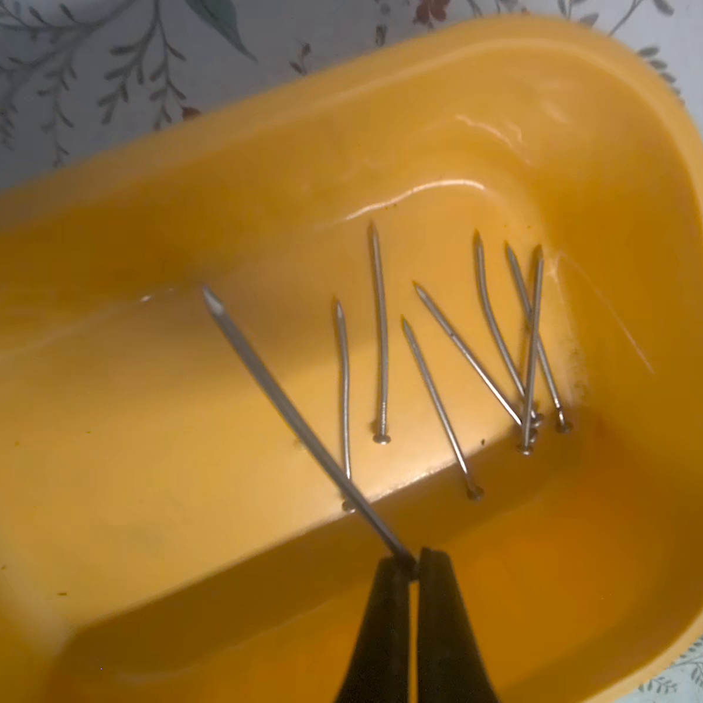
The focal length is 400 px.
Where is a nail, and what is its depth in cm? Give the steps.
Pixel: (473, 489)
Edges: (403, 328), (477, 499)
Apparent size = sqrt((477 - 403)^2 + (499 - 328)^2) = 186 px
Actual size ≈ 7.2 cm
Depth = focal length * actual size / apparent size = 400 * 7.2 / 186 = 15.5 cm
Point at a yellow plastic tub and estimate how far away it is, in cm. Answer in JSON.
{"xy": [101, 540], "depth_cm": 14.1}
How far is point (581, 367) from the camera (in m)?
0.15
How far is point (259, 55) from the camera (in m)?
0.12
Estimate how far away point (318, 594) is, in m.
0.15
